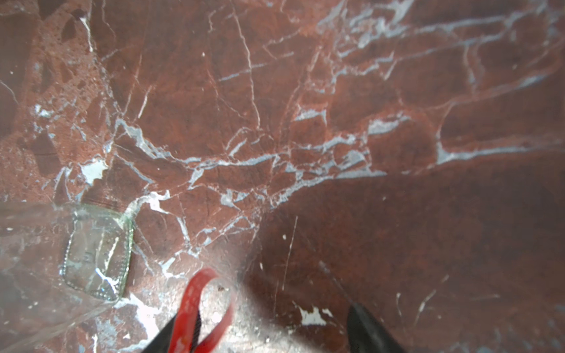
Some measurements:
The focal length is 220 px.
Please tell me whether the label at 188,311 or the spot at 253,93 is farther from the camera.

spot at 253,93

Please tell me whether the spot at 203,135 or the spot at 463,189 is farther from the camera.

spot at 203,135

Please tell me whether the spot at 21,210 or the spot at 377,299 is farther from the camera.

spot at 21,210

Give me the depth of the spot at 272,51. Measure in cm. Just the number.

12.4

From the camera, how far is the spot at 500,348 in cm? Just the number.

9.3

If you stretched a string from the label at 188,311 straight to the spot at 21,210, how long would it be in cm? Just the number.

17.0

